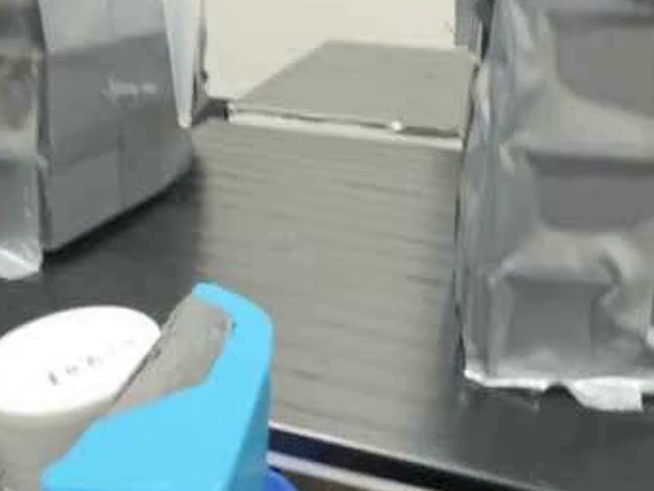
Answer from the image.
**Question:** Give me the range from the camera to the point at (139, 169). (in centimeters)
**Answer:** 34.1 centimeters

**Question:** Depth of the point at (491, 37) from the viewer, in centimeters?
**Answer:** 21.2 centimeters

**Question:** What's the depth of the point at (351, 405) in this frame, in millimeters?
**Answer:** 232 millimeters

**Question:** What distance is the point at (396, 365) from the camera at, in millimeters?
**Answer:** 251 millimeters

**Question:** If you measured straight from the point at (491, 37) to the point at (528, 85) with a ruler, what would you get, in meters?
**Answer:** 0.016 meters

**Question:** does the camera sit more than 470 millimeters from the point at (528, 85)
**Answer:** no

